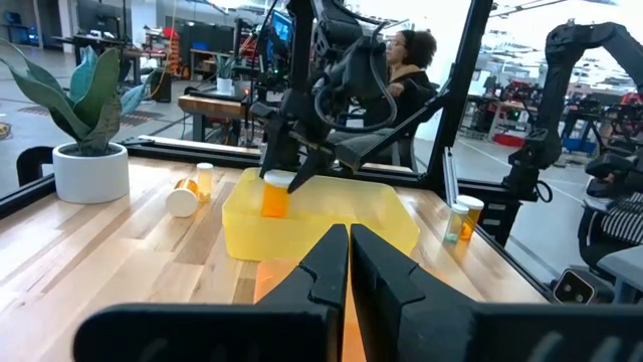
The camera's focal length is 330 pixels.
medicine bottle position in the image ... (275,197)
